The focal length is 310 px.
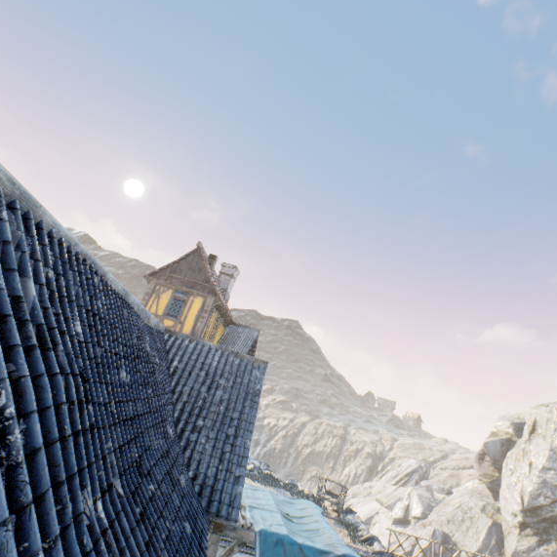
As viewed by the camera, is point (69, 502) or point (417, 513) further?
point (417, 513)

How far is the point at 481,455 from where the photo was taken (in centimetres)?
3837

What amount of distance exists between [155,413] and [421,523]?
44.3m

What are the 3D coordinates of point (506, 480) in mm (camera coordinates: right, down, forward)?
(22885, 20213, 31008)

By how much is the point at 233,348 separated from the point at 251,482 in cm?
932

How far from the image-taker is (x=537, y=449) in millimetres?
28846

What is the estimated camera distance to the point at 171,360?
8174 mm

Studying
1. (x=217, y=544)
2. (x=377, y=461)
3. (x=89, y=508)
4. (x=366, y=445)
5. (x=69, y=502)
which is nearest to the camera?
(x=69, y=502)

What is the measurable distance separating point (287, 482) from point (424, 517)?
24.3 meters

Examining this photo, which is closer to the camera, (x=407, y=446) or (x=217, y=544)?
(x=217, y=544)

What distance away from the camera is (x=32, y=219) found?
2615 mm

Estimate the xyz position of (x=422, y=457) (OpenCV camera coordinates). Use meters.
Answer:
(29.67, 36.57, 63.98)

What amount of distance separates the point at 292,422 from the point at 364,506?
96.7ft

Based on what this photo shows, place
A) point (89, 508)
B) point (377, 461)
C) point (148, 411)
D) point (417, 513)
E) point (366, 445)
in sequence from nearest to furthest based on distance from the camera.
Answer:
point (89, 508)
point (148, 411)
point (417, 513)
point (377, 461)
point (366, 445)

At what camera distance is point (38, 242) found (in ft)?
8.83

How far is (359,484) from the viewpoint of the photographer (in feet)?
176

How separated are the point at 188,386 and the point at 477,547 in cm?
3801

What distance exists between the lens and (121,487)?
9.50ft

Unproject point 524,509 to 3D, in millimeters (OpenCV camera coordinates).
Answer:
(21289, 19992, 26807)

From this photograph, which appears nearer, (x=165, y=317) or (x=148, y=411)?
(x=148, y=411)

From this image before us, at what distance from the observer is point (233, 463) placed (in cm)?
661

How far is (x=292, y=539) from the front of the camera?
22.0 feet

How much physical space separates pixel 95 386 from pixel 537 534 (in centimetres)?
3849
